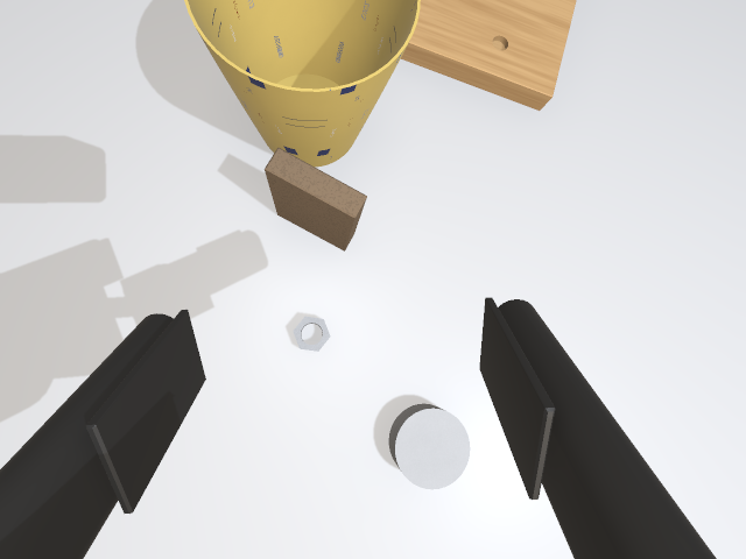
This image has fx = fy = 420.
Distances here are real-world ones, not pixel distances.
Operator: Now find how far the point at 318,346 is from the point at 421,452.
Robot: 0.08 m
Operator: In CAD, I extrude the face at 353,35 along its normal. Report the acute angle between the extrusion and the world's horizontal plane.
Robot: 9 degrees
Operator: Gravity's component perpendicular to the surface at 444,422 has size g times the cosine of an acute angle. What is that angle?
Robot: 0 degrees
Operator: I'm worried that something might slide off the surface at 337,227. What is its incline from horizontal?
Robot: 90 degrees
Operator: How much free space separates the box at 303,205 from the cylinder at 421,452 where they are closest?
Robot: 0.10 m
